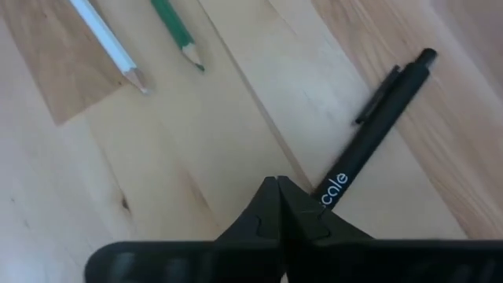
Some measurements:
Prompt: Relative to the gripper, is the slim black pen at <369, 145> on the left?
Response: Nope

